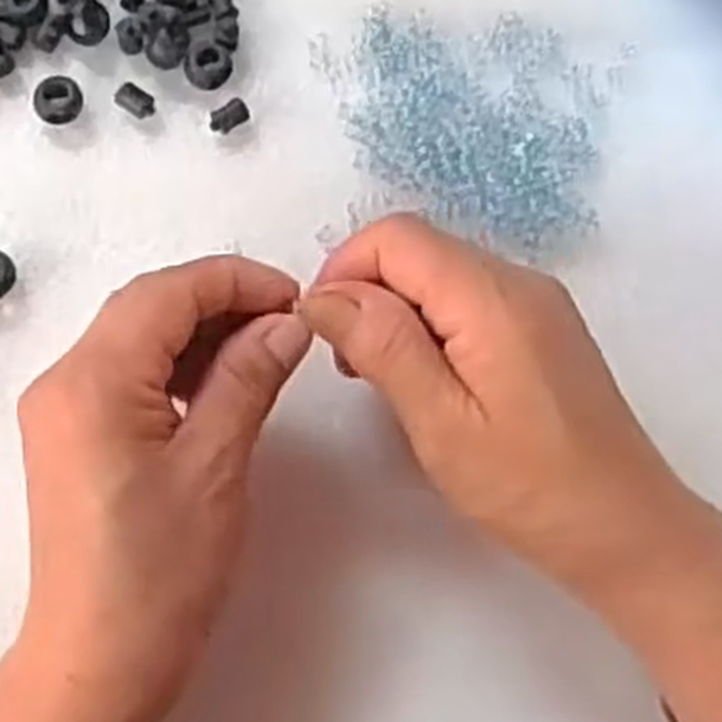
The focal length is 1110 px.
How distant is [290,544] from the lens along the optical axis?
1.225ft

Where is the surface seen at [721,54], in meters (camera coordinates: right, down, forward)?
(0.134, -0.116, 0.424)

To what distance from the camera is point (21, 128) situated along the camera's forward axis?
394mm

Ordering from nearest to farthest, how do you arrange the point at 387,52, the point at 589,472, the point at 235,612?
1. the point at 589,472
2. the point at 235,612
3. the point at 387,52

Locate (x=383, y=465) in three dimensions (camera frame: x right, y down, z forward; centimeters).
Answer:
(0.6, 3.3, 37.6)

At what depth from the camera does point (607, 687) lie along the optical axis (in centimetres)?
37.0

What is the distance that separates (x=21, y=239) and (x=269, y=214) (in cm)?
8.9

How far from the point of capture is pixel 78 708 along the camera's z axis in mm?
287

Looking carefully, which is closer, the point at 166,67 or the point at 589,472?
the point at 589,472

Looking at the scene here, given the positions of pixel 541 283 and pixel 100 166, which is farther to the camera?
pixel 100 166

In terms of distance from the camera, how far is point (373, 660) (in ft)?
1.237

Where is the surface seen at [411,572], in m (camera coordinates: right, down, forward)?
(0.015, 0.066, 0.378)

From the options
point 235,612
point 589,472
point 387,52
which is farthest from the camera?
point 387,52

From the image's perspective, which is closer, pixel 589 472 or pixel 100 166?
pixel 589 472

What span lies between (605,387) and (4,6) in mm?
253

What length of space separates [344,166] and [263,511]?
0.124 metres

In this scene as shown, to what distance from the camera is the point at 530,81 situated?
0.417m

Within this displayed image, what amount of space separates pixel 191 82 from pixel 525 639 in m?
0.221

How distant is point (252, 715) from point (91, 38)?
0.241 metres

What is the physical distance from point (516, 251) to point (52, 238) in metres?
0.165

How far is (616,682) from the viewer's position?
37.0 cm

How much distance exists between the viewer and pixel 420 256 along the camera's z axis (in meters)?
0.321

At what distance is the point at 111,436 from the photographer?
28.4 cm
